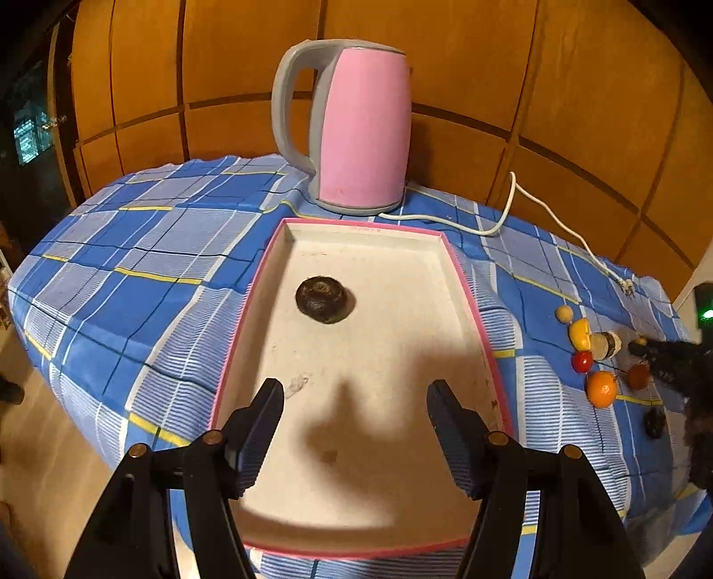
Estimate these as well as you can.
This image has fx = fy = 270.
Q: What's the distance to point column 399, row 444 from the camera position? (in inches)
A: I'd estimate 6.5in.
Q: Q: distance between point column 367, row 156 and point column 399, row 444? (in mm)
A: Roughly 309mm.
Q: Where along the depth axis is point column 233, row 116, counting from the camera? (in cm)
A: 45.9cm from the camera.
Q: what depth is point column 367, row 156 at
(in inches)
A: Depth: 11.8in.
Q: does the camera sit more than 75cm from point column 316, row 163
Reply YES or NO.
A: NO
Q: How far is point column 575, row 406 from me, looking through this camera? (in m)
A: I'd say 0.164m.
